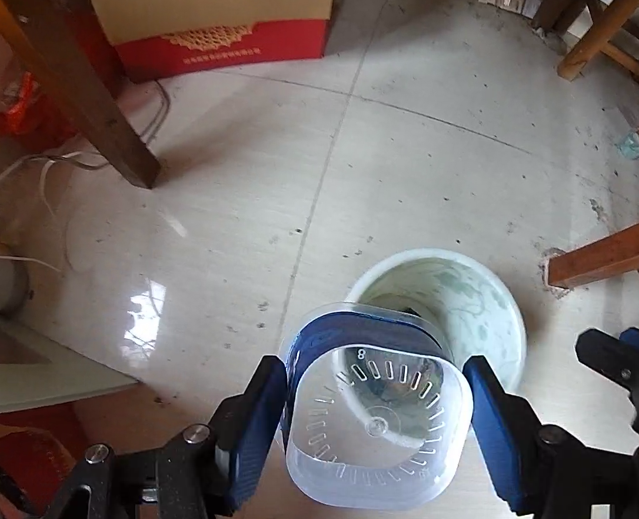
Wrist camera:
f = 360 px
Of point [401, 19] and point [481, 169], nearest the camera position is point [481, 169].
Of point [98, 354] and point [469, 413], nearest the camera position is point [469, 413].
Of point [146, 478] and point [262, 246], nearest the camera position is point [146, 478].
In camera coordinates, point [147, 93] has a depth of 52.6 centimetres.
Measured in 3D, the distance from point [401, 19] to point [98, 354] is 77.8 centimetres.
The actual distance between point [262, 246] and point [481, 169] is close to 35.1 centimetres.
